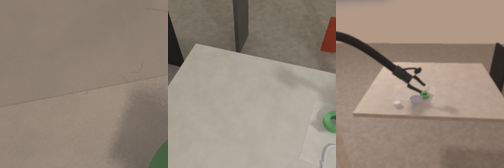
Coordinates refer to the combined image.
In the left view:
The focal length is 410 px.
I need to know if the surface at (123,129) is closer than 30 centimetres to the camera. (Y/N)
Y
depth from camera for the surface at (162,128)
Answer in centimeters. Roughly is fine.
18
how about the surface at (116,100), is it farther than 43 centimetres from the camera
(Y/N)
N
Would you say the surface at (0,11) sits under 11 centimetres away from the camera? (Y/N)
N
closer one? the surface at (64,25) / the surface at (96,159)
surface at (96,159)
Guess how far the surface at (79,111) is from the lens. Answer in centimeters. Roughly is fine.
20
